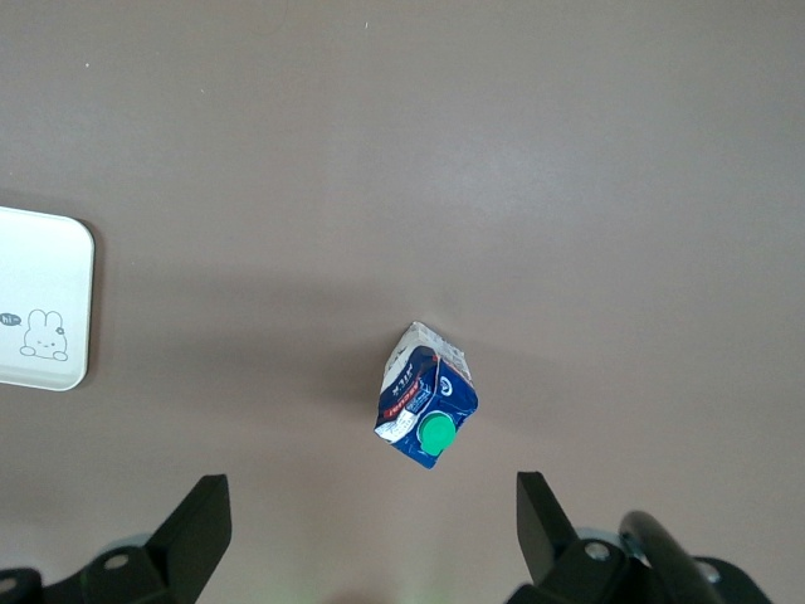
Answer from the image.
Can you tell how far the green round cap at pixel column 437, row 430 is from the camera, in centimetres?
~42.1 cm

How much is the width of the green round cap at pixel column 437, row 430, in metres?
~0.033 m

